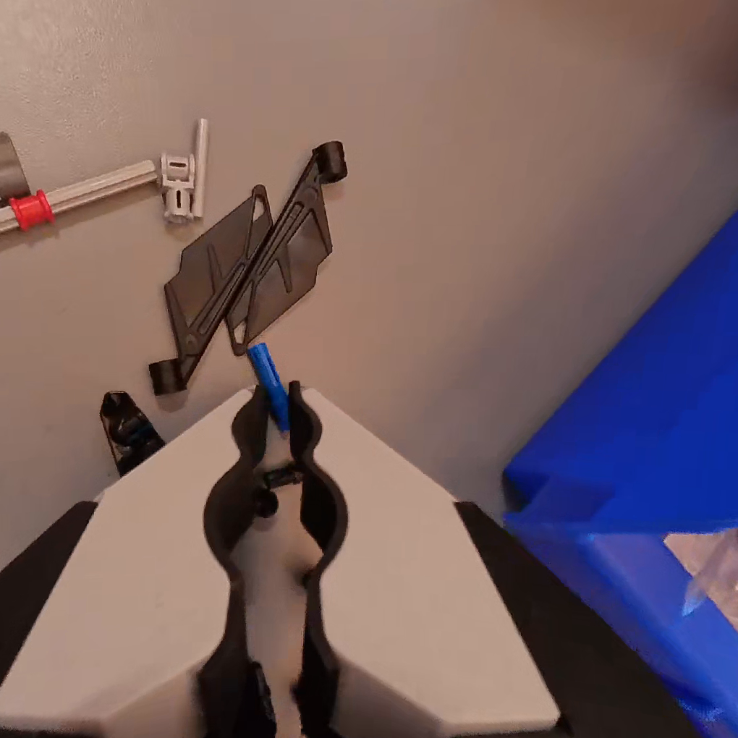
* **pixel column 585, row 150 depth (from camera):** 0.197 m.
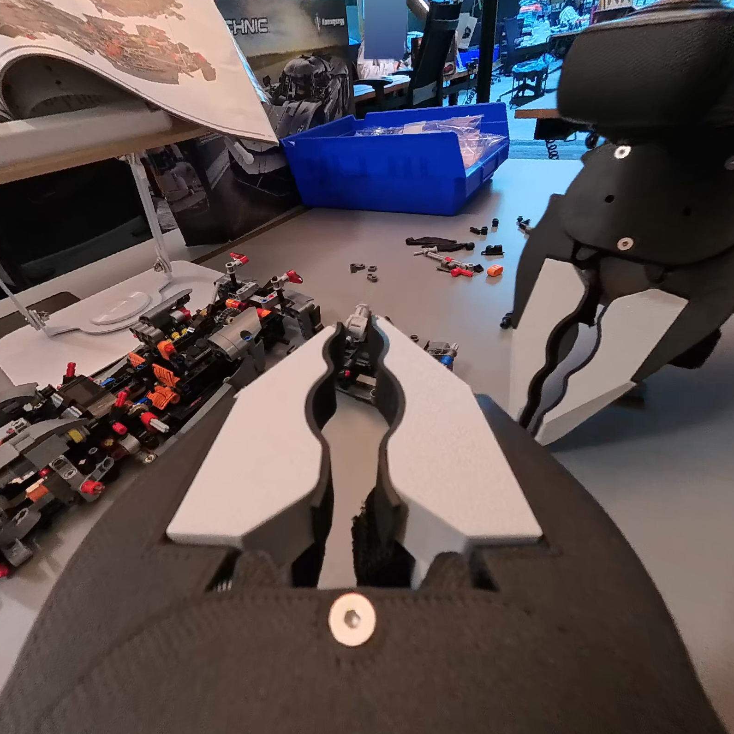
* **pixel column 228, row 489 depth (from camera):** 0.070 m.
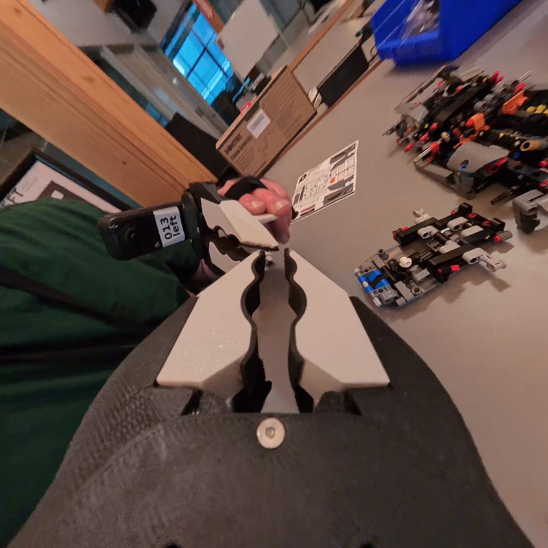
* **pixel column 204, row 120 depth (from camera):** 4.706 m.
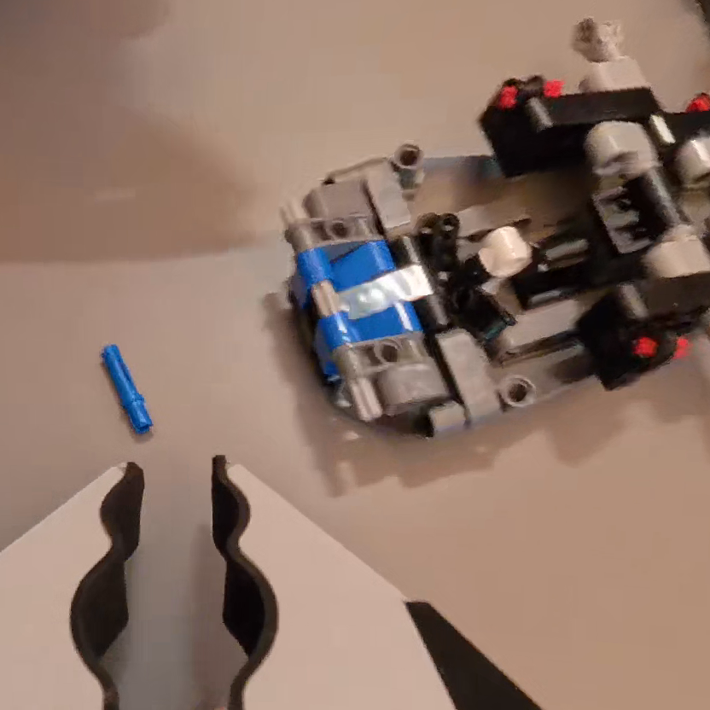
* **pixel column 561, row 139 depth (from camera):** 0.194 m.
